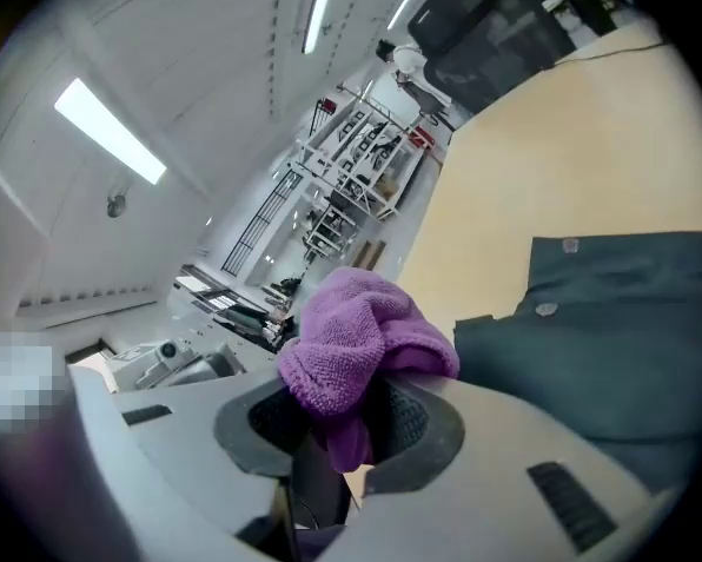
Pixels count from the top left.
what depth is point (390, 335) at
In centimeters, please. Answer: ~8.6 cm
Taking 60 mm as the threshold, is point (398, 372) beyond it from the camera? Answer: yes
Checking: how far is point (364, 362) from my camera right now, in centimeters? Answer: ~7.4 cm
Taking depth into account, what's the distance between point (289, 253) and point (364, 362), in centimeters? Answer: ~446.6 cm
